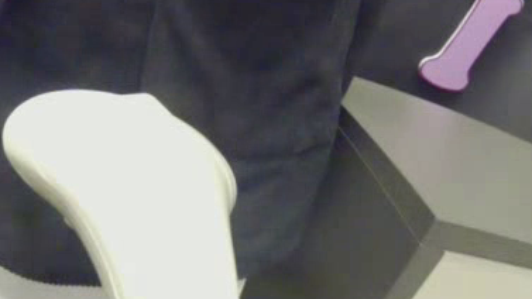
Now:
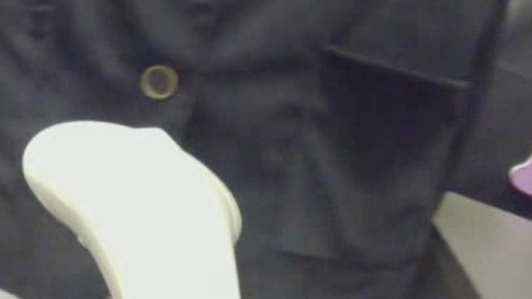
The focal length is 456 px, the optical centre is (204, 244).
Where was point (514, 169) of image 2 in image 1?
[423, 60]
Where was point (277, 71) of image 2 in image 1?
out of view
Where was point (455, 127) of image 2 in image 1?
out of view
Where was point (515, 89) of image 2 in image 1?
out of view
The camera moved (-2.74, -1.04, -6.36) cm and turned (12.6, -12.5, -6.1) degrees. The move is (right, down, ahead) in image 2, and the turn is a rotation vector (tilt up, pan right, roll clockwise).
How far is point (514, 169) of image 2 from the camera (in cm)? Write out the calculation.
Same point in image 1: (423, 60)
Lens distortion: too large to triangulate
Depth by eye ≈ 74.0 cm
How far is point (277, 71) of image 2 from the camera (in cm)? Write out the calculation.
Same point in image 1: out of view, so can't triangulate
Depth by eye ≈ 25.3 cm
